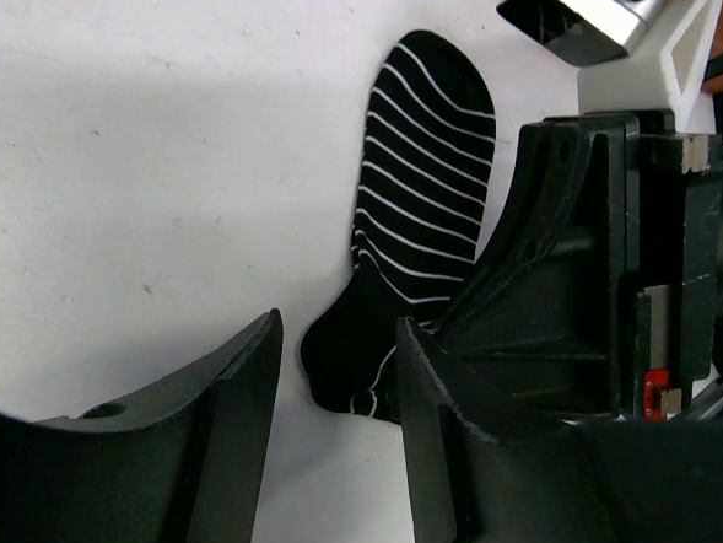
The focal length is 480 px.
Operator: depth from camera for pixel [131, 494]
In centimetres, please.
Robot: Approximately 5.6cm.
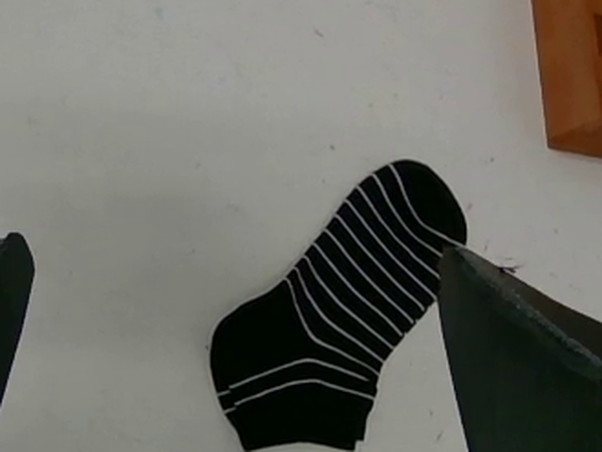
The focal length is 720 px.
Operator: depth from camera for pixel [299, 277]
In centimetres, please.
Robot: Approximately 40.2cm.
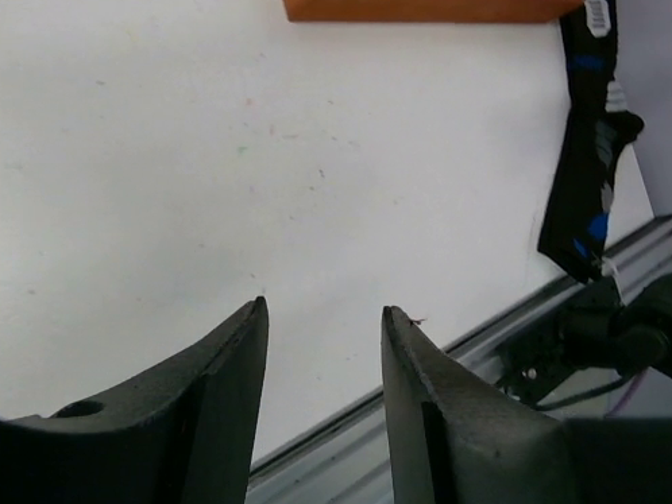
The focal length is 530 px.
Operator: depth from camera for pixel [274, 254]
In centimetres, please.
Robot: Approximately 40.1cm.
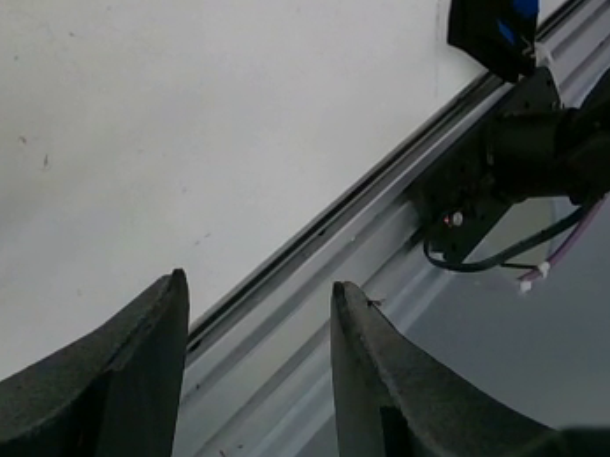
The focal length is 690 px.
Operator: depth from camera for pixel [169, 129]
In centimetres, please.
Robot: Approximately 35.1cm.
